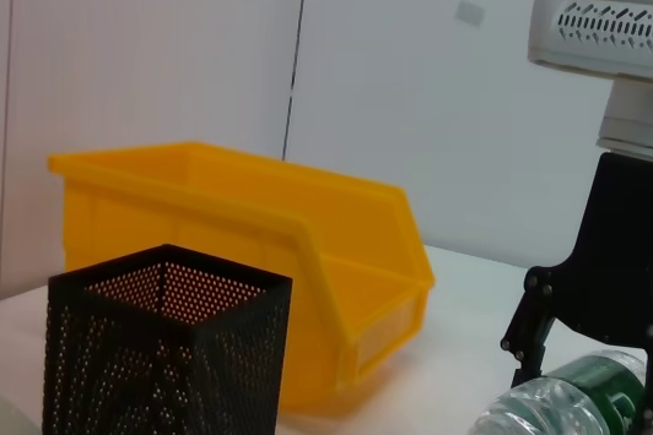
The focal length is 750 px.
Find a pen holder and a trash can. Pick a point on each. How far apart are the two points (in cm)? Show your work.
Pen holder: at (160, 376), depth ≈ 27.8 cm
Trash can: at (246, 254), depth ≈ 41.6 cm
Difference in the image plane ≈ 3.5 cm
Depth difference = 41.6 - 27.8 = 13.8 cm
Straight-line distance = √(difference in the image plane² + depth difference²) = √(3.5² + 13.8²) = 14.2 cm
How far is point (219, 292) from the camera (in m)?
0.347
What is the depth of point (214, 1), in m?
0.709
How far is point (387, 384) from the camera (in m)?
0.491
